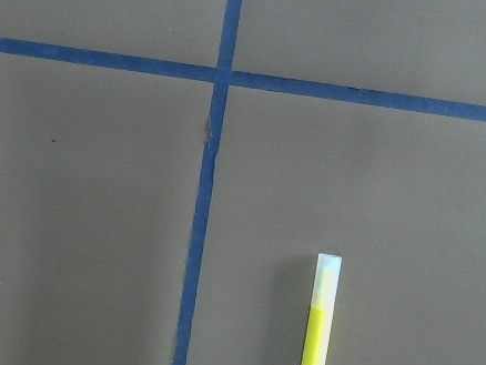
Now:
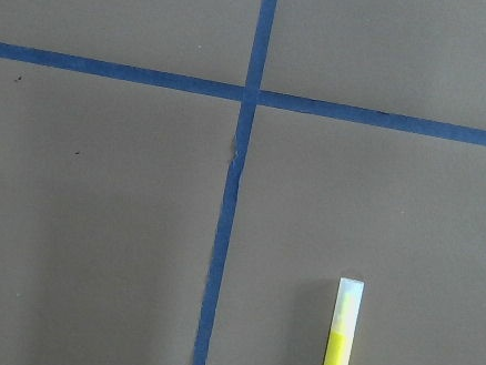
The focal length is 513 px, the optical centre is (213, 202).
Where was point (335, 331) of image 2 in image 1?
[315, 306]
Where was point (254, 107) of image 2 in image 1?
[227, 87]
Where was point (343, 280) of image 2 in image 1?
[321, 255]
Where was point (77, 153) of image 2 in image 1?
[53, 141]
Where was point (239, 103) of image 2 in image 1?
[211, 85]
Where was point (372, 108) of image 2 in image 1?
[343, 84]
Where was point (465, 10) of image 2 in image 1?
out of view
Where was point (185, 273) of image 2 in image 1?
[165, 255]
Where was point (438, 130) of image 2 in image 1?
[410, 103]
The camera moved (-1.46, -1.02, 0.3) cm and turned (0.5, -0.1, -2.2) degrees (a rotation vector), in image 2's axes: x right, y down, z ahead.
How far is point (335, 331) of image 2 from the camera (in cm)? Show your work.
In image 1: (315, 306)
Lens distortion: small
Corrected for the turn = (315, 306) rotated by (-0.5, 0.1, 2.2) degrees = (312, 315)
Shift in x = 312 − 335 = -23 px
Pixels from centre = 312 − 213 = 99 px
Depth = (focal length × move right − pixels from centre × move ahead) ÷ shift = (513 × (-1.46) − 99 × 0.3) ÷ (-23) = (-748.98 − 29.7) ÷ (-23) = -778.68 ÷ (-23) = 33.9 cm
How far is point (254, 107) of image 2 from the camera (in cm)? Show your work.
In image 1: (227, 87)
Lens distortion: small
Corrected for the turn = (227, 87) rotated by (-0.5, 0.1, 2.2) degrees = (232, 92)
Shift in x = 232 − 254 = -22 px
Pixels from centre = 232 − 213 = 19 px
Depth = (focal length × move right − pixels from centre × move ahead) ÷ shift = (513 × (-1.46) − 19 × 0.3) ÷ (-22) = (-748.98 − 5.7) ÷ (-22) = -754.68 ÷ (-22) = 34.3 cm
